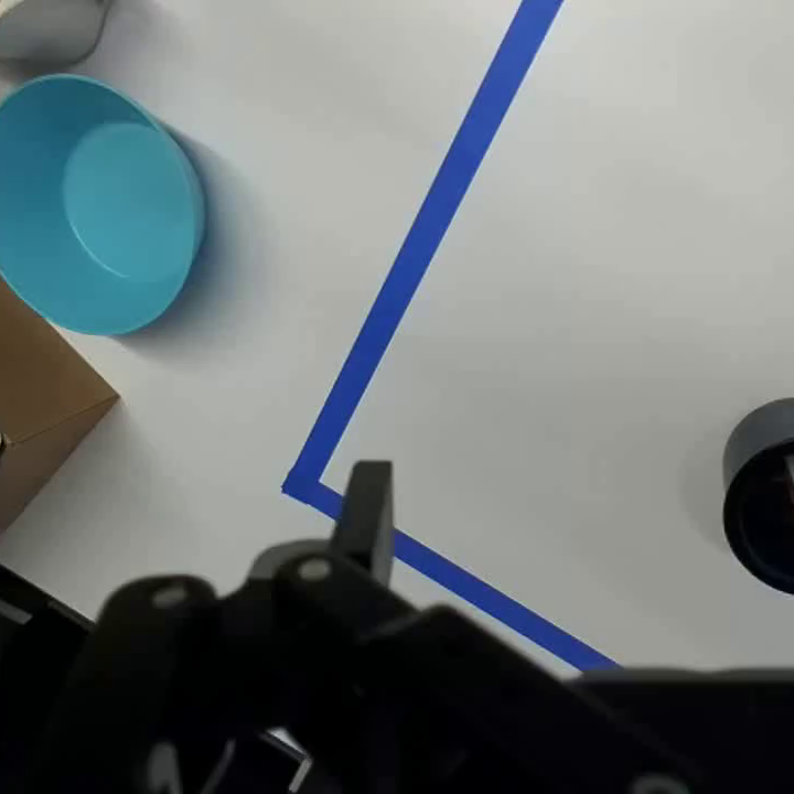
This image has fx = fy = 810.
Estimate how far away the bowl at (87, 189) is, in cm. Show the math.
Real size ≈ 16.6 cm
Edge pixels: (8, 282), (163, 126)
Size in pixels = sqrt((163 - 8)^2 + (282 - 126)^2) = 220 px
Depth = focal length * real size / size in pixels = 810 * 16.6 / 220 = 61.1 cm
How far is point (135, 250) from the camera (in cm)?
63.0
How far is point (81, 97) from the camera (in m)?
0.578
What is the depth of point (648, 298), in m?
0.542
